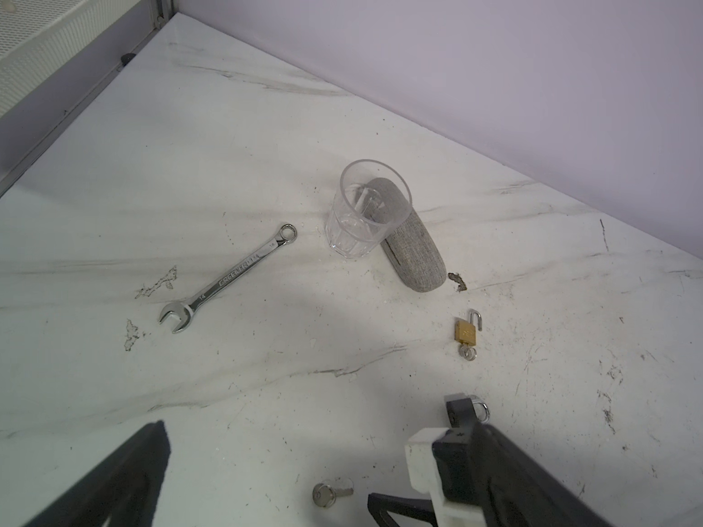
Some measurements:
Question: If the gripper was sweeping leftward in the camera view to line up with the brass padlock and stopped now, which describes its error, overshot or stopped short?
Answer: Overshot

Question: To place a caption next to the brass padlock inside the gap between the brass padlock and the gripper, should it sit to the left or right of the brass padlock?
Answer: Left

